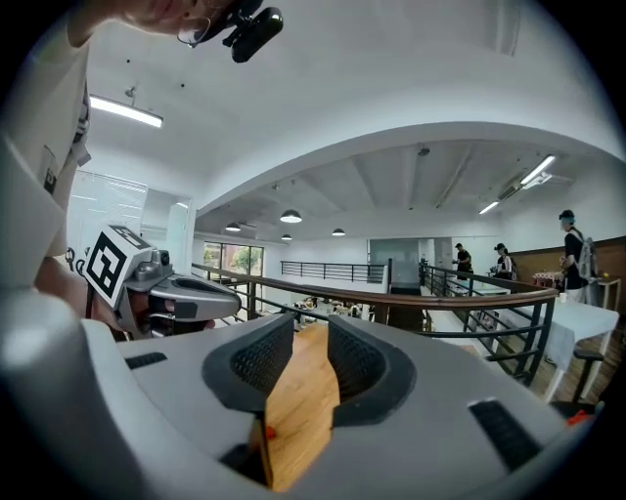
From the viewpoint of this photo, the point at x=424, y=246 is 5.63 m away.
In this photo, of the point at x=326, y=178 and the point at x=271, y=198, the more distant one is the point at x=271, y=198.
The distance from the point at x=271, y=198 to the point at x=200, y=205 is 3.11 m.
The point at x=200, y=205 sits 2.70 m from the camera.
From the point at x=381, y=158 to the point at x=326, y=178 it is 1.71 m.
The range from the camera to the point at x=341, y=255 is 7.20 m.
